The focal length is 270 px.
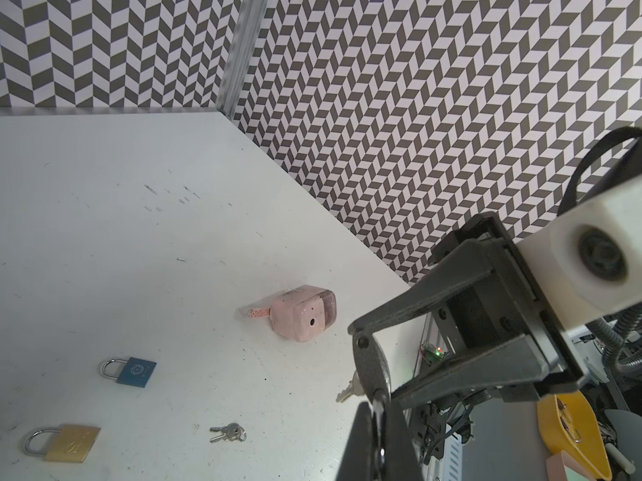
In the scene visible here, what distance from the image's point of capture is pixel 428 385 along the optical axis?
0.115 m

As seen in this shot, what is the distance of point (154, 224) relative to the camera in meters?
0.448

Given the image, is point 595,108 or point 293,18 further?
point 293,18

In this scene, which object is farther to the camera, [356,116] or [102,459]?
[356,116]

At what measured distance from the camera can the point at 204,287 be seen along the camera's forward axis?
416 millimetres

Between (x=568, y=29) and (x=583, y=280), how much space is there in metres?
0.606

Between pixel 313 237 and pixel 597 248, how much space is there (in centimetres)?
54.4

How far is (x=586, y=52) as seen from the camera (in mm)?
424

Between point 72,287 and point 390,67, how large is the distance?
62.3cm

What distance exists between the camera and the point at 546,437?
50.9 centimetres

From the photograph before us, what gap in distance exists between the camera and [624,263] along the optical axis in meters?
0.066

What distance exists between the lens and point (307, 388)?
38.0 centimetres

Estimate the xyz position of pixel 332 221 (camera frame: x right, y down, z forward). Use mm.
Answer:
(36, -40, 684)

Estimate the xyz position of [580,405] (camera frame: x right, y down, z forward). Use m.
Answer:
(0.716, 0.429, 0.596)

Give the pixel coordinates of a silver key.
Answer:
(348, 391)

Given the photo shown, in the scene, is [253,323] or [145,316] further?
[253,323]

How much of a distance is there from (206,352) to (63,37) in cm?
47.1

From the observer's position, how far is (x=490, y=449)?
1.445 feet
